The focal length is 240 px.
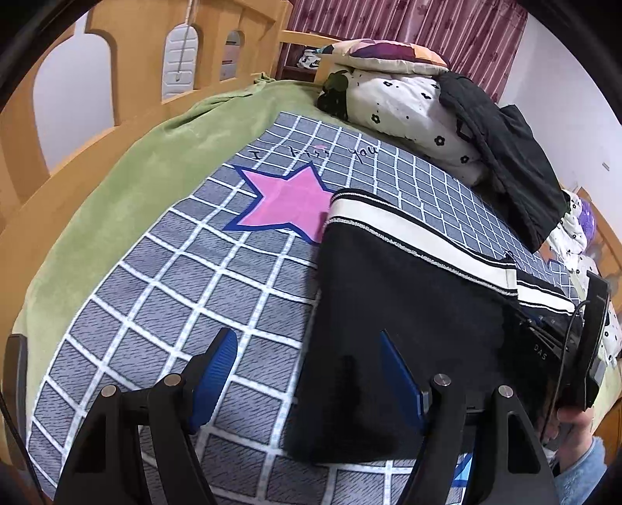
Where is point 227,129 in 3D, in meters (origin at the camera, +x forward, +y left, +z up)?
(0.361, 0.143, 0.253)

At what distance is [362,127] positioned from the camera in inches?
22.06

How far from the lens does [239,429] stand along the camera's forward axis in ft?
0.391

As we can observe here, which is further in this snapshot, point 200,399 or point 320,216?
point 320,216

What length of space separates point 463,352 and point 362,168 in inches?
12.88

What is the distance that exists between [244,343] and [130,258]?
0.123 meters

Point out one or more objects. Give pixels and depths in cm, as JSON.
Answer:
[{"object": "checked grey blanket", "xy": [163, 307], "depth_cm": 15.3}]

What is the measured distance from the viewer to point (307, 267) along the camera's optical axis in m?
0.218

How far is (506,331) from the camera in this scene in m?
0.183

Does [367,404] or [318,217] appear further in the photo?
[318,217]

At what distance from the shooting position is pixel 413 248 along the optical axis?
0.218m

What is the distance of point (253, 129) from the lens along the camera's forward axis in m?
0.377

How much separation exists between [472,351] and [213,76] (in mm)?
708

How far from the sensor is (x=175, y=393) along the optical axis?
6.2cm

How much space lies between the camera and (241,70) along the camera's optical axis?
54.1 centimetres

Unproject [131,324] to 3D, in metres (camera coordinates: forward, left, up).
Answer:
(0.134, 0.126, -0.039)

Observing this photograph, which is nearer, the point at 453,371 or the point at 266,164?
the point at 453,371

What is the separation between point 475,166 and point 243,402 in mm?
690
